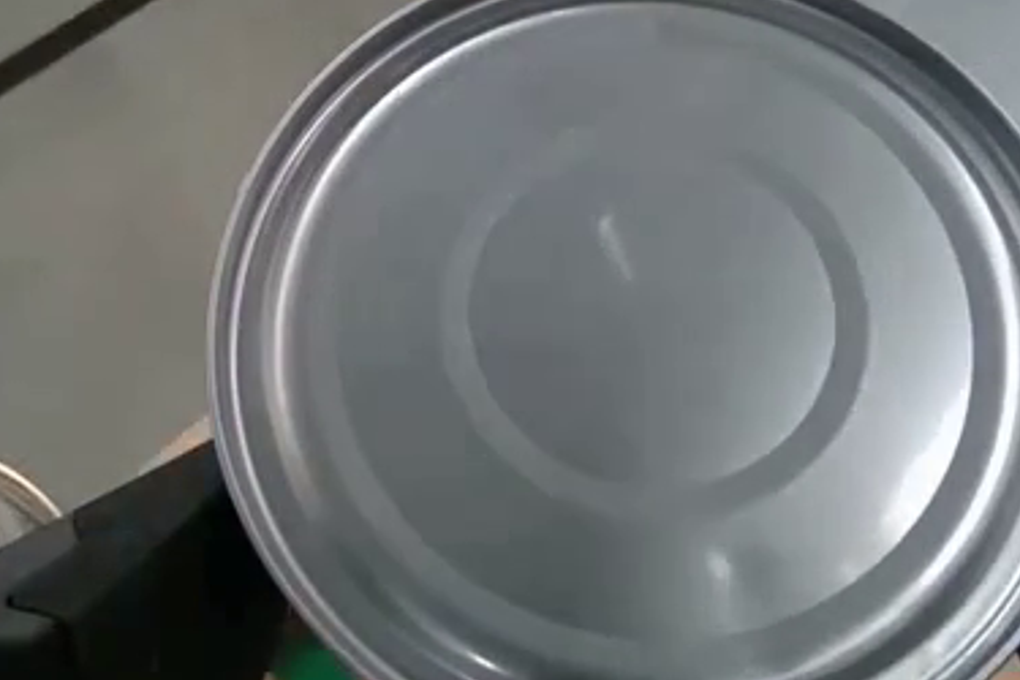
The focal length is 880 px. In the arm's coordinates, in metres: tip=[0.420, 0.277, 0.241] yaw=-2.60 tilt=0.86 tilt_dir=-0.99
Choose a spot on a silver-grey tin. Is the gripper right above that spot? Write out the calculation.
Silver-grey tin: at (665, 401)
Going straight down, the gripper lands at: (640, 452)
Offset right in the image: about 0.001 m
Offset up in the image: about -0.005 m (as if seen from straight overhead; perspective puts the point's pixel above the landing spot)
Image right, in the arm's axes = (cos(yaw), sin(yaw)) = (cos(-2.60), sin(-2.60)) = (-0.857, -0.516)
Image up, in the arm's axes = (-sin(yaw), cos(yaw)) = (0.516, -0.857)
Move = offset right * image right + offset up * image up = 0.001 * (-0.857, -0.516) + (-0.005) * (0.516, -0.857) = (-0.003, 0.004) m
Goal = tip + move = (0.420, 0.277) + (-0.003, 0.004) = (0.417, 0.281) m
Length of the move = sqrt((-0.003)^2 + 0.004^2) = 0.005 m
Lined up (within 0.02 m)? 0.005 < 0.02, so yes
